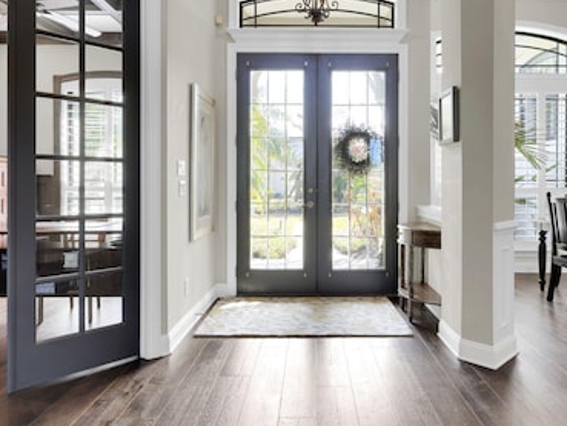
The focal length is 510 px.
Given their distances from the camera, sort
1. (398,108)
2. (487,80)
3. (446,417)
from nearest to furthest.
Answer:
(446,417), (487,80), (398,108)

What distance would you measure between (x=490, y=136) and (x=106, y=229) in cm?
254

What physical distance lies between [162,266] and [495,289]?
2220mm

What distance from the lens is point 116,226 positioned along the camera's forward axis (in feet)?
11.1

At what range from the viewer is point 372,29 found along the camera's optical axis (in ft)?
17.1

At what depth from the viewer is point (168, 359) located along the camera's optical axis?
11.7 ft

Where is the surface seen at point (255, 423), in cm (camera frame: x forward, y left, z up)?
(259, 13, -103)

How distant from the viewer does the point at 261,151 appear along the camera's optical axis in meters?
5.43

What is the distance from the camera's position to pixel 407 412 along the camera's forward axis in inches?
105

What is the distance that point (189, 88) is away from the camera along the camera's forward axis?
13.6 feet

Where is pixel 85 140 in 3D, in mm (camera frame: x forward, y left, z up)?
(3220, 1212, 449)

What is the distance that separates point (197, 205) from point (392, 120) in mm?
2251

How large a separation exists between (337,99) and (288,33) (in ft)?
2.81

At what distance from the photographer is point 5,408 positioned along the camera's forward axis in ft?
9.33

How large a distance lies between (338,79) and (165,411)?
3.76m

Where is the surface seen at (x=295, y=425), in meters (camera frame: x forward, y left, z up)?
(2.57, -0.07, -1.03)

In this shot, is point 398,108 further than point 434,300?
Yes

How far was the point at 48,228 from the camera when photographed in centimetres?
312

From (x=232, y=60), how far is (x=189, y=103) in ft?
4.69

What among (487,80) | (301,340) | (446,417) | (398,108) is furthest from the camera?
(398,108)

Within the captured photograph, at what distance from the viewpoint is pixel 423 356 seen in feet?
11.6

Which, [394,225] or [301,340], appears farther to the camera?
[394,225]

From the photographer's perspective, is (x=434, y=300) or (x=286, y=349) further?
(x=434, y=300)
